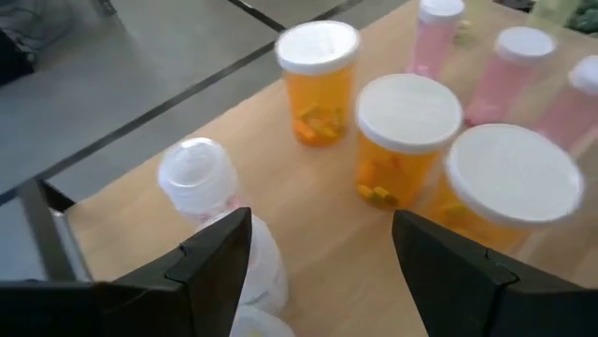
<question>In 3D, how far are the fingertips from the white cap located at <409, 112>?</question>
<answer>6.2 centimeters from the fingertips.</answer>
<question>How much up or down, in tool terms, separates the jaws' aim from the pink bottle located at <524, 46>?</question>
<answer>Looks like 6.4 centimeters up.</answer>
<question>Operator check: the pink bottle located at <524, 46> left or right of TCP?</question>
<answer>Right.</answer>
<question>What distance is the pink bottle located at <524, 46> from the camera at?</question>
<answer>I'd estimate 16.2 centimeters.</answer>
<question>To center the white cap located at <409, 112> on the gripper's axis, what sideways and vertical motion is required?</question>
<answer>Move 3.7 centimeters right and 3.4 centimeters up.</answer>
